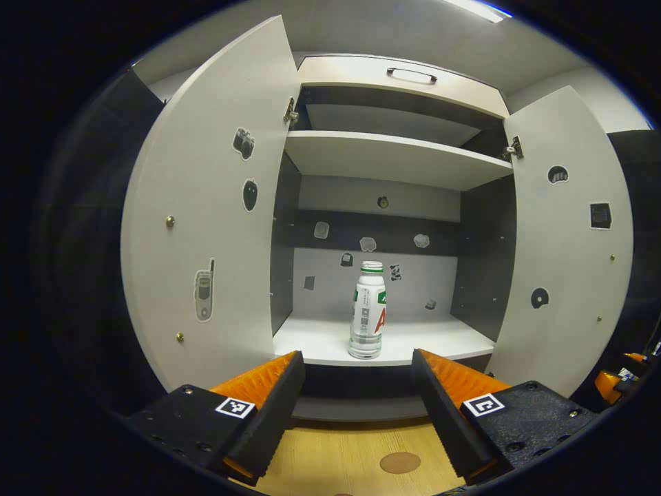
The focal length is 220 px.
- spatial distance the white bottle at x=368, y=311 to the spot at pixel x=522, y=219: 14 inches
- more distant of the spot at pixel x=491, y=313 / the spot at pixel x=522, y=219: the spot at pixel x=491, y=313
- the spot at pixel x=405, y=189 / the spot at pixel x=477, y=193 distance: 8 inches
